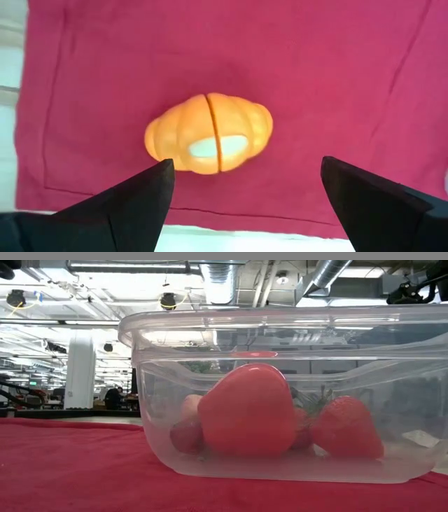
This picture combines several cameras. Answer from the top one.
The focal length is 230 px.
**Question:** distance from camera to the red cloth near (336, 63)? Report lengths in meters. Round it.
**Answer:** ~0.15 meters

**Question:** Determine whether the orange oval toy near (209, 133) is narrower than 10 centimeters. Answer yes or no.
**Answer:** yes

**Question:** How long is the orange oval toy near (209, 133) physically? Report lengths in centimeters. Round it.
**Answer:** ~7 centimeters

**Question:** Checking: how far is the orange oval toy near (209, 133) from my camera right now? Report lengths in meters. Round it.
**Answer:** ~0.11 meters

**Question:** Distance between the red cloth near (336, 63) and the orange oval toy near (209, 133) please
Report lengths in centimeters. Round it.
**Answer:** ~10 centimeters

